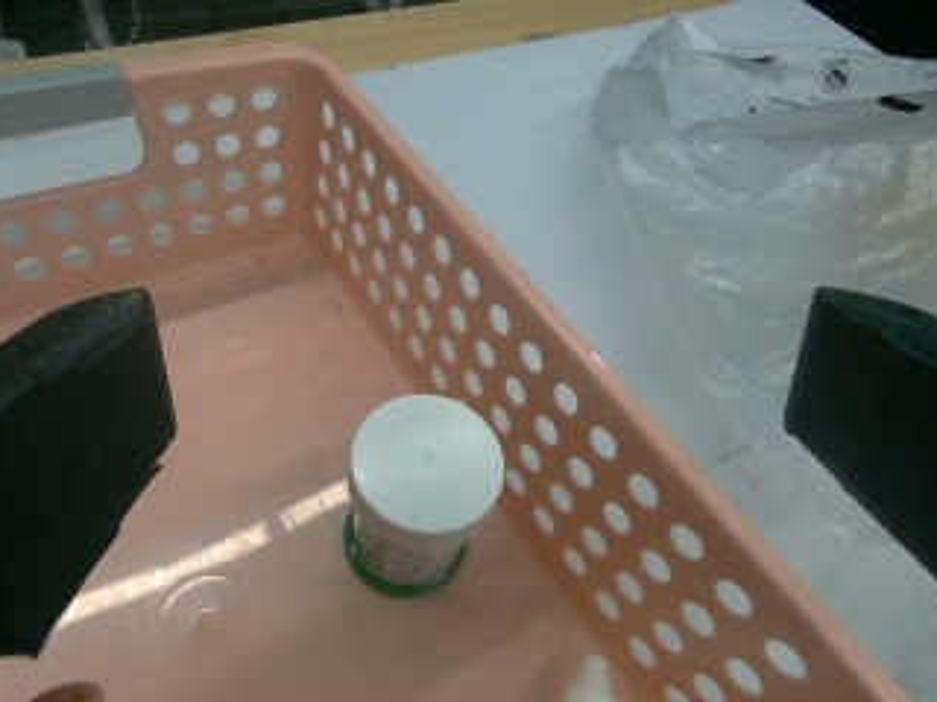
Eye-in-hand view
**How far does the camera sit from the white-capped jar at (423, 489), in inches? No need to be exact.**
6

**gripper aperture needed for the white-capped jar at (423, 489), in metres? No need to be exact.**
0.04

